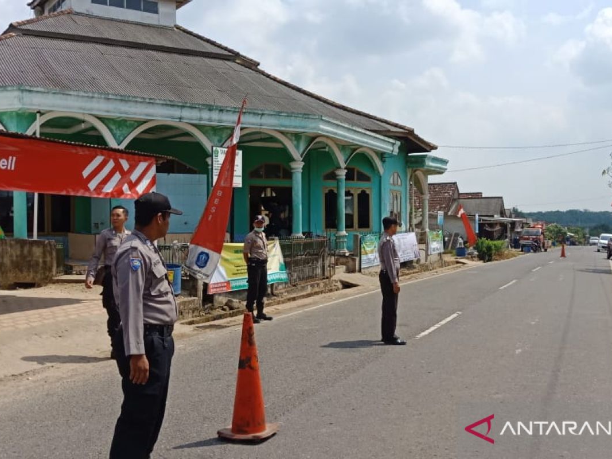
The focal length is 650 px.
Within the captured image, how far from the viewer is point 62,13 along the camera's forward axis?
77.2ft

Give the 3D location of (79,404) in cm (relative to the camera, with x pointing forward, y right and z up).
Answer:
(636, -221, -171)

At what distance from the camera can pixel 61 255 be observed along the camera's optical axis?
571 inches

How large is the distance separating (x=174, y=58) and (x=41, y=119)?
8344mm

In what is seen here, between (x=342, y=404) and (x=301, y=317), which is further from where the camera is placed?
(x=301, y=317)

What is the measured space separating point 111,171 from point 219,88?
996 centimetres

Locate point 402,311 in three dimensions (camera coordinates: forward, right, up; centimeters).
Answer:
(1280, 192, -163)

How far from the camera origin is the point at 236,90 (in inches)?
811

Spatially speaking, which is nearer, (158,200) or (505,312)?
(158,200)

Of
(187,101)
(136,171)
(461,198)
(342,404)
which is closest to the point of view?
(342,404)

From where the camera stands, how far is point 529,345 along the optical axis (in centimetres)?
919

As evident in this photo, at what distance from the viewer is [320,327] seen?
10.8 metres

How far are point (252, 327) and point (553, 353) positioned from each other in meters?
5.03

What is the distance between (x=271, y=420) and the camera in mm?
5714

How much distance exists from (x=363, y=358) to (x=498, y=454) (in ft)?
11.3

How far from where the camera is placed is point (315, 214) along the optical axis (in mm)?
24123

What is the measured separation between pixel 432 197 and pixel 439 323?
164 ft

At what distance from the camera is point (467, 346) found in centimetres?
905

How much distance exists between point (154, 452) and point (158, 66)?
17949 millimetres

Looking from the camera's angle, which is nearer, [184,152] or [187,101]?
[187,101]

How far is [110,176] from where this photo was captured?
1106 cm

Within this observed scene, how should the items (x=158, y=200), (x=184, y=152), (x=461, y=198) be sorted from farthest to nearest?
(x=461, y=198) > (x=184, y=152) > (x=158, y=200)

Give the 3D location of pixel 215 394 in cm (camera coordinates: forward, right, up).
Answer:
(663, -92, -168)
